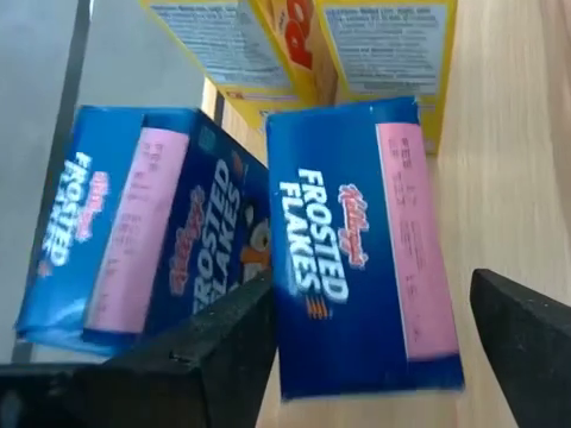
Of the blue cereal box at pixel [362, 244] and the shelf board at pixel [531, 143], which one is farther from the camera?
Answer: the shelf board
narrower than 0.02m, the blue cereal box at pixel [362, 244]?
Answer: no
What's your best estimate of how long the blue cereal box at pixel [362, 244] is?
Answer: ~0.068m
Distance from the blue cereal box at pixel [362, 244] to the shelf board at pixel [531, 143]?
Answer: ~0.163m
